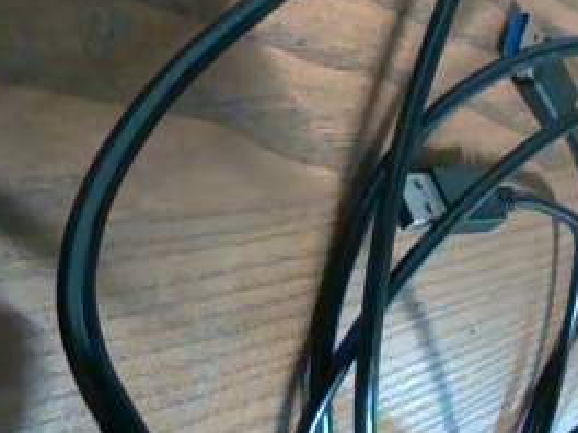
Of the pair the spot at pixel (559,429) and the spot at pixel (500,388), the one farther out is the spot at pixel (559,429).
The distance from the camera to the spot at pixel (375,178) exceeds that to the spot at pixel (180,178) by 3 cm.
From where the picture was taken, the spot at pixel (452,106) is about 16 cm away.
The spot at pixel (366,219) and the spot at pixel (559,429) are 17 cm apart.
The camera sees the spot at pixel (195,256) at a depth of 12 cm.
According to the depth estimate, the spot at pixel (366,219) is 15 cm from the camera.
